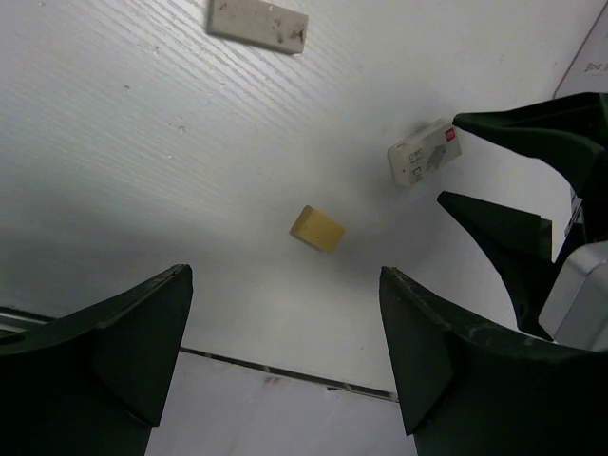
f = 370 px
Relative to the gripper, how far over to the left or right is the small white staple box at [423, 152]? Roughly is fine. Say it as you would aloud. Right ten centimetres
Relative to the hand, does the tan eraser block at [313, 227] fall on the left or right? Right
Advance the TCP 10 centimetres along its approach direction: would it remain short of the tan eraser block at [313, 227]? No
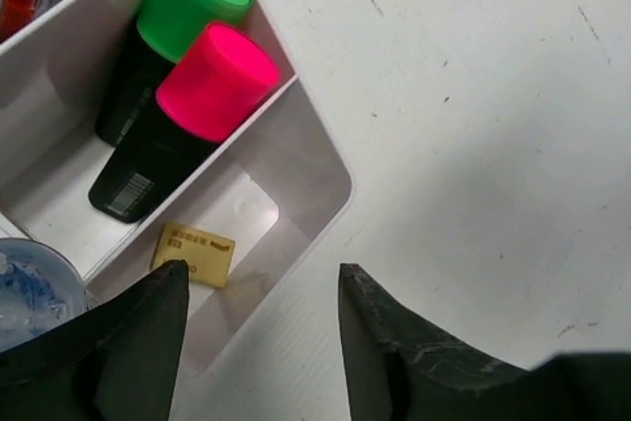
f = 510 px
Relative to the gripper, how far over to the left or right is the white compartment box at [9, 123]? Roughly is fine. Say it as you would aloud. Left seven centimetres
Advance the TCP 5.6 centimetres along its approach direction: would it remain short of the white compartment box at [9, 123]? No
